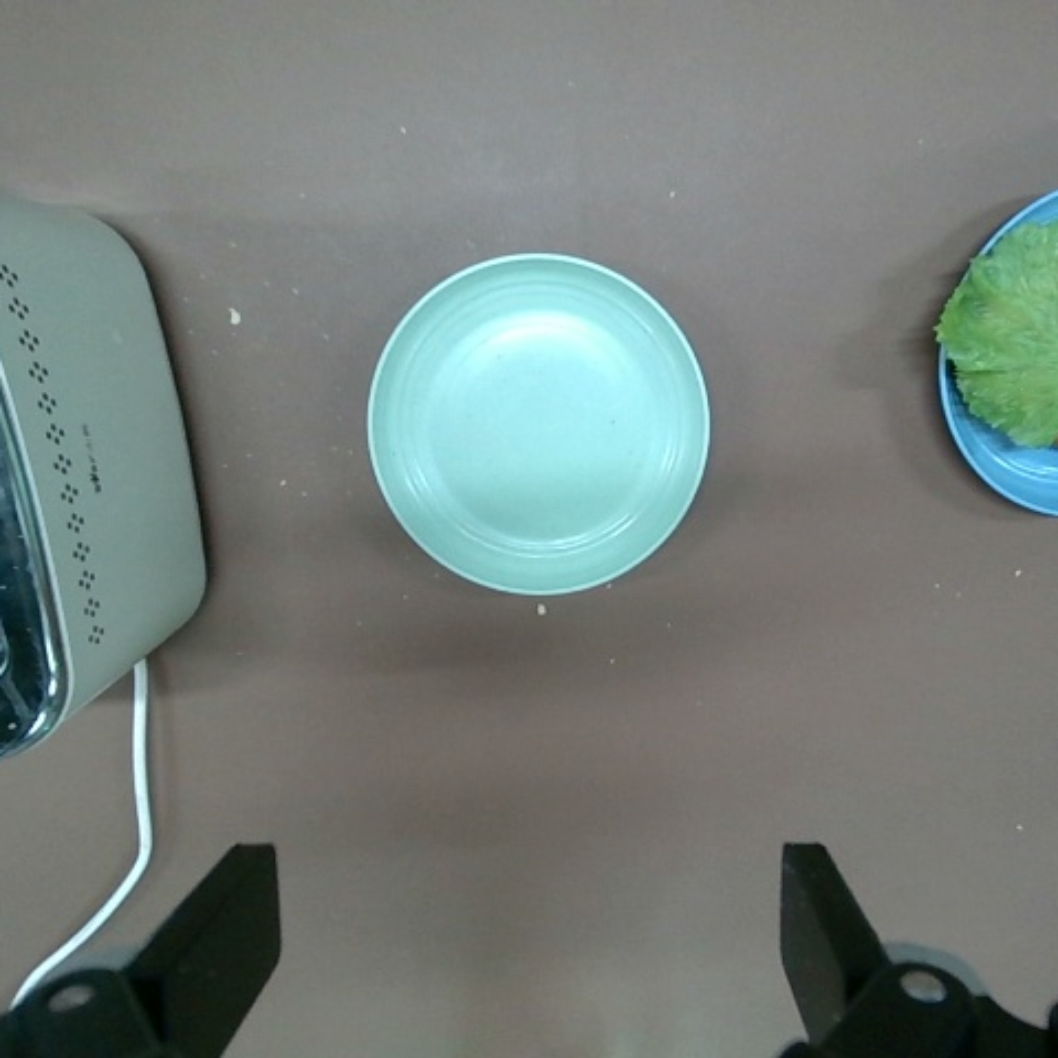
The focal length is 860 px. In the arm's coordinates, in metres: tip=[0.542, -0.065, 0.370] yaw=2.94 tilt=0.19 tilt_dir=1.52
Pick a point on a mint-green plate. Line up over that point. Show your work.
Mint-green plate: pixel (538, 397)
Where the gripper would land: (551, 474)
Gap right in the picture ≈ -0.006 m
Gap up in the picture ≈ 0.047 m
Picture right, in the arm's axes = (cos(yaw), sin(yaw)) = (cos(2.94), sin(2.94)) = (-0.980, 0.200)
Picture up, in the arm's axes = (-sin(yaw), cos(yaw)) = (-0.200, -0.980)
Move = gap right · picture right + gap up · picture up = -0.006 · (-0.980, 0.200) + 0.047 · (-0.200, -0.980) = (-0.004, -0.047) m
Goal = tip + move = (0.542, -0.065) + (-0.004, -0.047) = (0.538, -0.112) m
Length of the move = √((-0.004)² + (-0.047)²) = 0.047 m
Lined up already (within 0.02 m)? 0.047 ≥ 0.02, so no
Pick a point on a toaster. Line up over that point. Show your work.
Toaster: pixel (38, 530)
Where the gripper would land: (551, 474)
Gap right in the picture ≈ -0.212 m
Gap up in the picture ≈ 0.017 m (measured in the arm's xy plane; from this camera angle, the point appears below the landing spot)
Picture right, in the arm's axes = (cos(yaw), sin(yaw)) = (cos(2.94), sin(2.94)) = (-0.980, 0.200)
Picture up, in the arm's axes = (-sin(yaw), cos(yaw)) = (-0.200, -0.980)
Move = gap right · picture right + gap up · picture up = -0.212 · (-0.980, 0.200) + 0.017 · (-0.200, -0.980) = (0.204, -0.059) m
Goal = tip + move = (0.542, -0.065) + (0.204, -0.059) = (0.746, -0.124) m
Length of the move = √(0.204² + (-0.059)²) = 0.212 m
Lined up already (within 0.02 m)? 0.212 ≥ 0.02, so no
